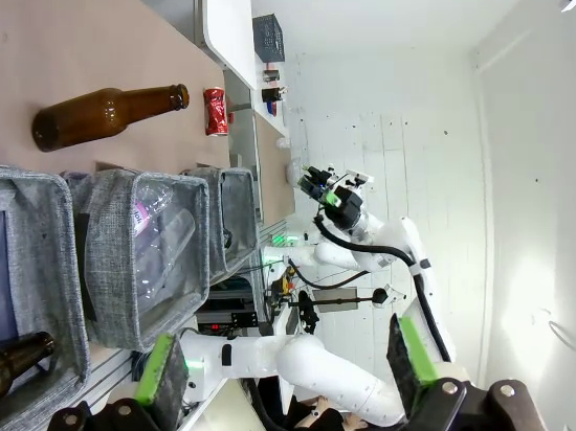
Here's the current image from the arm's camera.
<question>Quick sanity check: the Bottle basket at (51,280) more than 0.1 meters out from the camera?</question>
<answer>Yes.</answer>
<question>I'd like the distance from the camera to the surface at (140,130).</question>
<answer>0.622 meters.</answer>
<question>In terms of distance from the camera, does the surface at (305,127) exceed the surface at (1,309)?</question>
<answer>Yes.</answer>
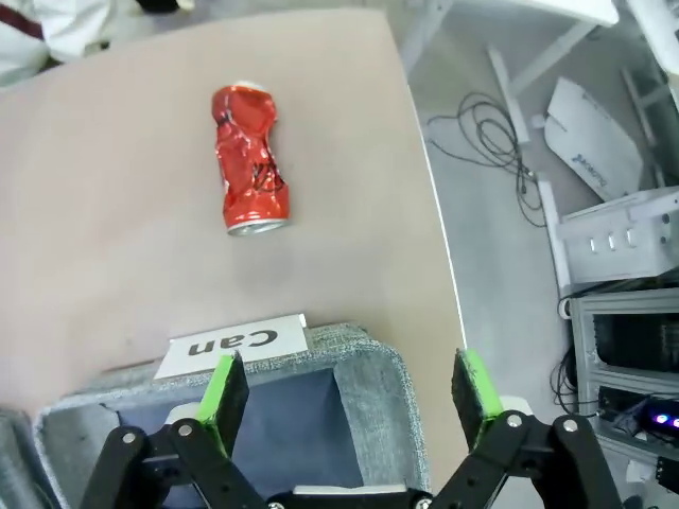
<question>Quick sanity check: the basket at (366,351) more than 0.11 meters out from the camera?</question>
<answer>Yes.</answer>
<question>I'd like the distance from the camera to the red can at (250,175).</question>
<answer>0.283 meters.</answer>
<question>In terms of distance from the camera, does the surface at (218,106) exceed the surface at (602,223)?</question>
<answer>No.</answer>
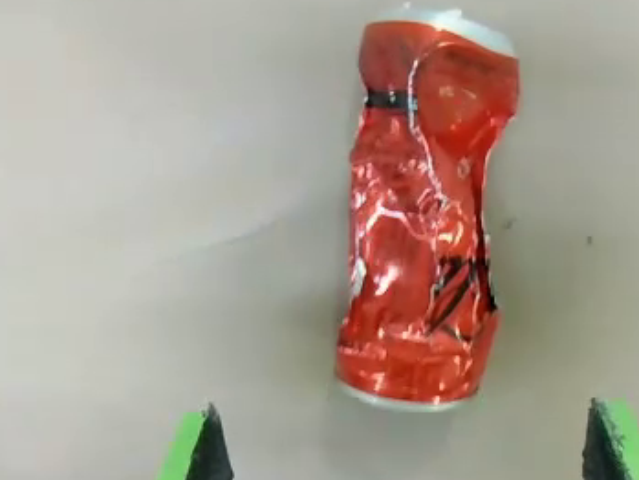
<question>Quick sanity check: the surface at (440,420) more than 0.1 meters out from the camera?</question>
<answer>Yes.</answer>
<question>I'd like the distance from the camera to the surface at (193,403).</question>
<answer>0.257 meters.</answer>
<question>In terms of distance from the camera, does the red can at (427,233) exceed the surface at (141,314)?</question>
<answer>No.</answer>
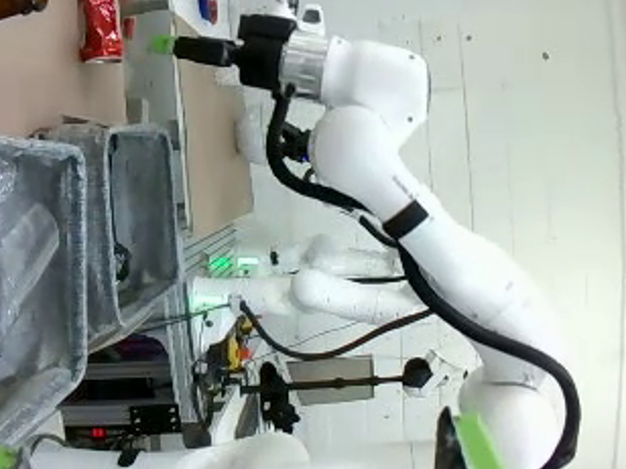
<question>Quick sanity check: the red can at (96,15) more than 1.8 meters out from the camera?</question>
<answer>No.</answer>
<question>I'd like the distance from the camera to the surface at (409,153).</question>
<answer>3.596 meters.</answer>
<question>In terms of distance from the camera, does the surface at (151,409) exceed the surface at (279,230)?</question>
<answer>No.</answer>
